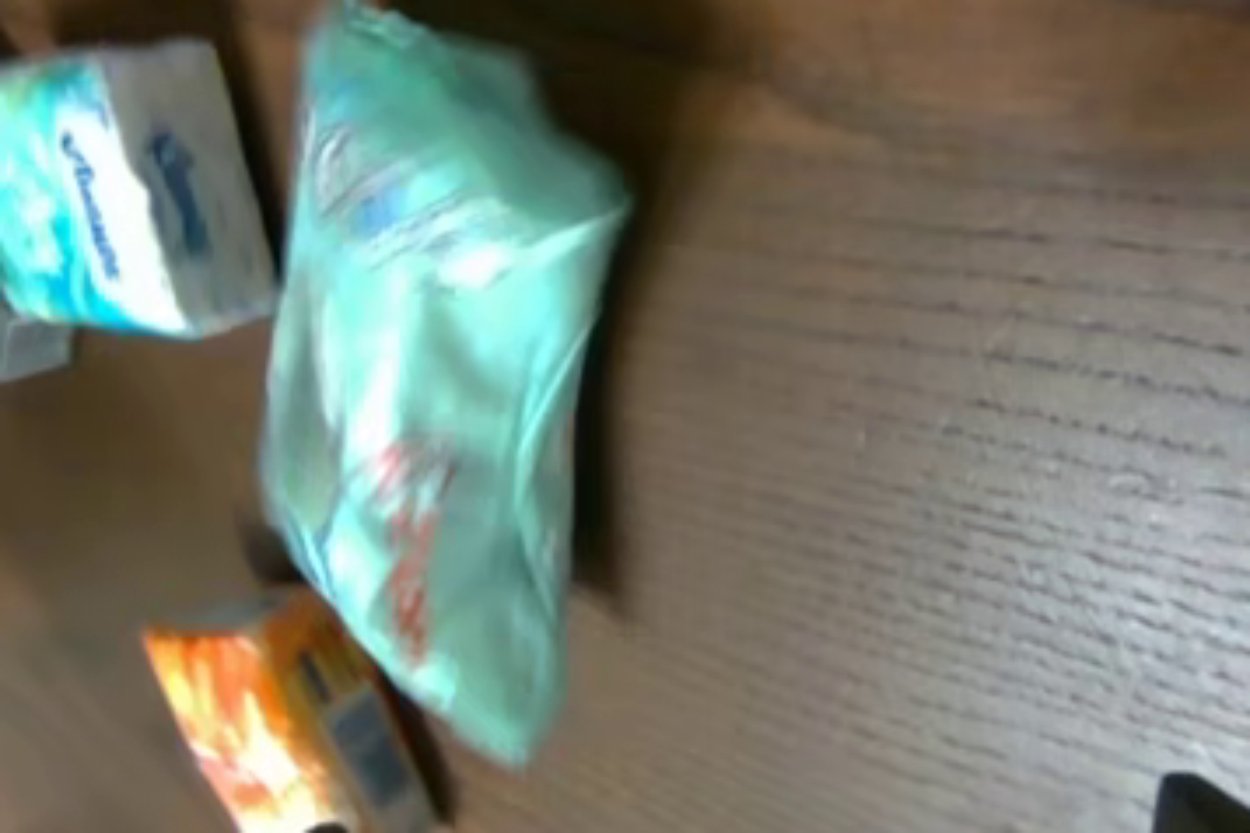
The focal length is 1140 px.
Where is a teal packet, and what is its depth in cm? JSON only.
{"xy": [460, 208], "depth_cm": 15.5}
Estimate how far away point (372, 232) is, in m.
0.162
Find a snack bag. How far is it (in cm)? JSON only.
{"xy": [281, 698], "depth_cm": 25.1}
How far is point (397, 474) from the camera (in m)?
0.174
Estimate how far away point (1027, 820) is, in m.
0.173
